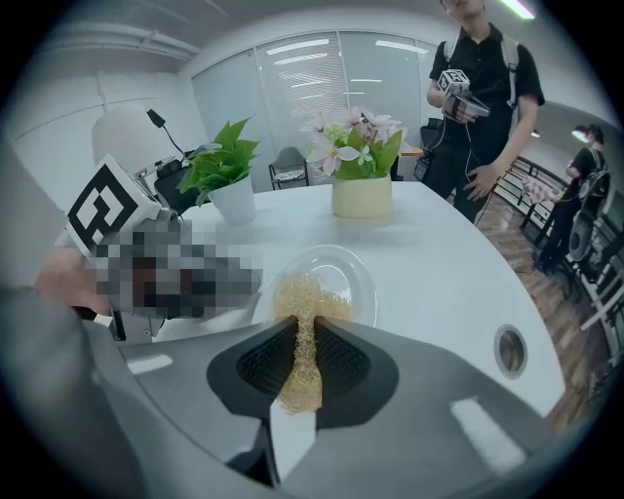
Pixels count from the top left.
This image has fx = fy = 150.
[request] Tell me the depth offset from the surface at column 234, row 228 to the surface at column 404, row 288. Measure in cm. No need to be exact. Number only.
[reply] -16
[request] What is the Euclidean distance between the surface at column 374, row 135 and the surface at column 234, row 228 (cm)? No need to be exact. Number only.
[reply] 33
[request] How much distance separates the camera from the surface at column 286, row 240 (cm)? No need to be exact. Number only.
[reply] 26
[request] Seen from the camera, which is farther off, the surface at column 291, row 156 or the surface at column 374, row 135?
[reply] surface at column 291, row 156
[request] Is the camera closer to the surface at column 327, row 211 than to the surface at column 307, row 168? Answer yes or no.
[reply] Yes.
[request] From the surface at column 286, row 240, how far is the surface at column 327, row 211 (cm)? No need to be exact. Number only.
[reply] 11
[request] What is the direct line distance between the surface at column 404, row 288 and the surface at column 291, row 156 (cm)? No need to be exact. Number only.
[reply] 215
